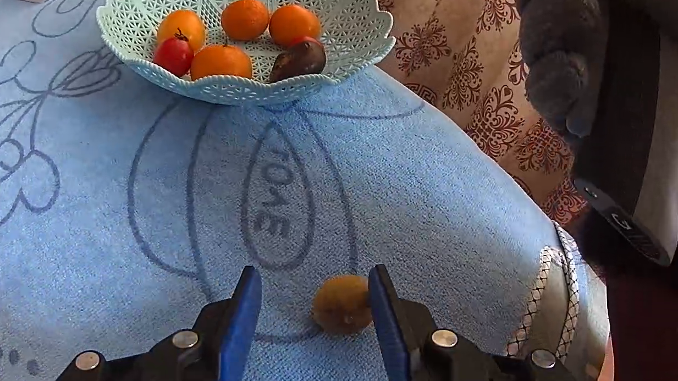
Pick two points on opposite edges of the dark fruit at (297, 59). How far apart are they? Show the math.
Physical size: about 3.5 cm
Edges: (274, 64), (325, 53)
Size in the image = sqrt((325 - 274)^2 + (64 - 53)^2) = 52 px
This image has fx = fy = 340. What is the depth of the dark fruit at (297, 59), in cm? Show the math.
Depth = focal length * physical size / size in the image = 340 * 3.5 / 52 = 22.9 cm
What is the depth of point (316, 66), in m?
0.210
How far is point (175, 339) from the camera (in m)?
0.074
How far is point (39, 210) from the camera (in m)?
0.139
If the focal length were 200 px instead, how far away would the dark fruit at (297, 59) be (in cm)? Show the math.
Depth = focal length * physical size / size in the image = 200 * 3.5 / 52 = 13.5 cm
